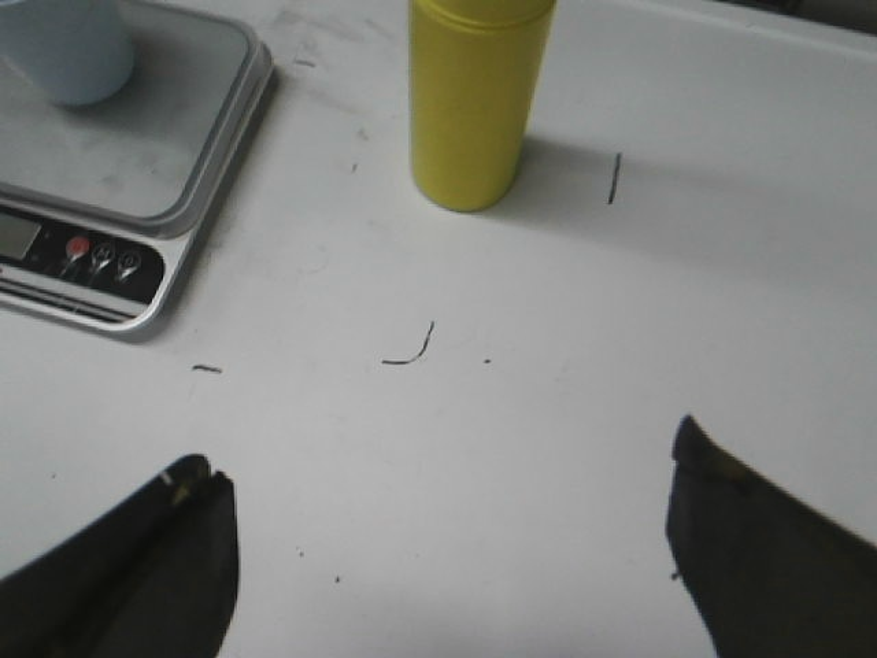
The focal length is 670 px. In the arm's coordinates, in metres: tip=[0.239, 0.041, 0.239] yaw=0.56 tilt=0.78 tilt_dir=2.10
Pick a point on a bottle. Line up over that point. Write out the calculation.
Bottle: at (476, 48)
Where the gripper would land: (437, 574)
Error right in the image ~ 0.016 m
Error up in the image ~ 0.194 m
Image right, in the arm's axes = (cos(yaw), sin(yaw)) = (cos(0.56), sin(0.56)) = (0.847, 0.531)
Image up, in the arm's axes = (-sin(yaw), cos(yaw)) = (-0.531, 0.847)
Move = error right * image right + error up * image up = 0.016 * (0.847, 0.531) + 0.194 * (-0.531, 0.847) = (-0.089, 0.173) m
Target = tip + move = (0.239, 0.041) + (-0.089, 0.173) = (0.150, 0.214) m
Distance to move = sqrt((-0.089)**2 + 0.173**2) = 0.195 m
Lined up before the move (within 0.02 m)? 0.195 >= 0.02, so no
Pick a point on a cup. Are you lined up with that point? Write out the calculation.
Cup: at (71, 47)
Where the gripper would land: (437, 574)
Error right in the image ~ -0.174 m
Error up in the image ~ 0.234 m
Image right, in the arm's axes = (cos(yaw), sin(yaw)) = (cos(0.56), sin(0.56)) = (0.847, 0.531)
Image up, in the arm's axes = (-sin(yaw), cos(yaw)) = (-0.531, 0.847)
Move = error right * image right + error up * image up = -0.174 * (0.847, 0.531) + 0.234 * (-0.531, 0.847) = (-0.272, 0.106) m
Target = tip + move = (0.239, 0.041) + (-0.272, 0.106) = (-0.033, 0.147) m
Distance to move = sqrt((-0.272)**2 + 0.106**2) = 0.292 m
Lined up (within 0.02 m)? 0.292 >= 0.02, so no
